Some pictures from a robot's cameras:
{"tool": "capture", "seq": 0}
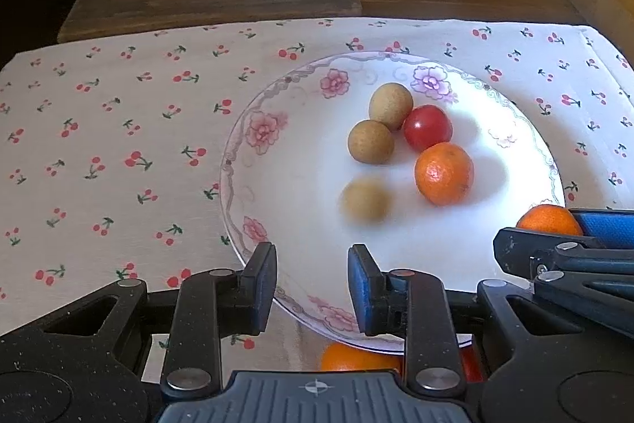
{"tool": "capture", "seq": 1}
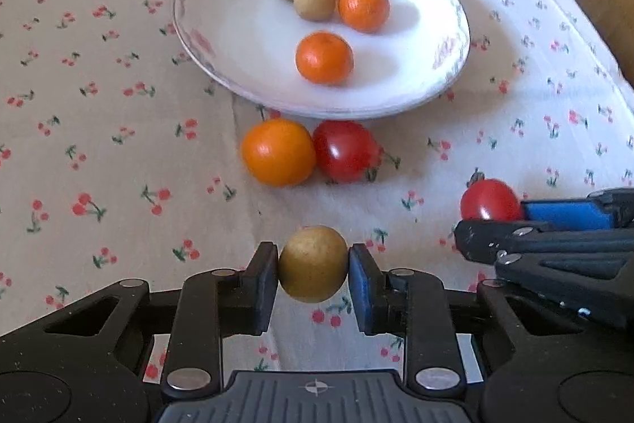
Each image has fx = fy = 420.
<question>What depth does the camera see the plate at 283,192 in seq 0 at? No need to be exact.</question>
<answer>Roughly 23 cm</answer>
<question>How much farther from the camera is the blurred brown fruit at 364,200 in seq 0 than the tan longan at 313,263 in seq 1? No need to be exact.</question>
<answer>8 cm</answer>
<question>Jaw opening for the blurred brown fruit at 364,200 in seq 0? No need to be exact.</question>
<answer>Roughly 3 cm</answer>
